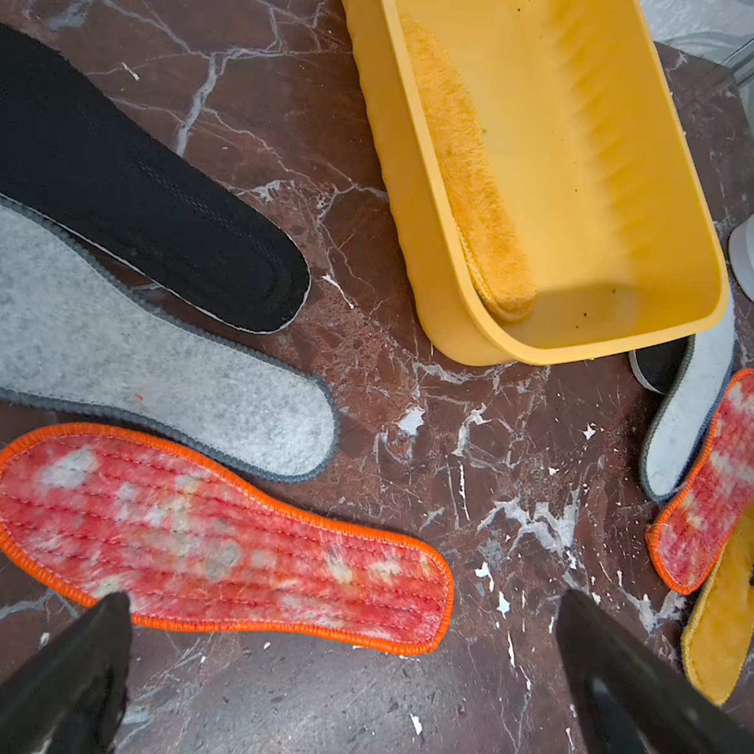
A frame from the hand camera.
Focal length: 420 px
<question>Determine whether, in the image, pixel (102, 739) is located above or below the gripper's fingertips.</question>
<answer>below</answer>
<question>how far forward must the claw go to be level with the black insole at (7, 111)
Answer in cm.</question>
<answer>approximately 18cm</answer>
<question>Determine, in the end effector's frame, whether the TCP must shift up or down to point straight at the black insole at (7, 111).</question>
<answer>up</answer>
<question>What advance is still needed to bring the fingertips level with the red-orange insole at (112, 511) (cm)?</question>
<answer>approximately 9cm</answer>
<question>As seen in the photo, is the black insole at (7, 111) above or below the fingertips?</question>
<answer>above</answer>
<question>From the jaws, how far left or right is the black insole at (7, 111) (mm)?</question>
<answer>left: 169mm</answer>
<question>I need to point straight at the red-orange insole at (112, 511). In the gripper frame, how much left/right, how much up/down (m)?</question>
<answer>left: 0.11m, down: 0.05m</answer>
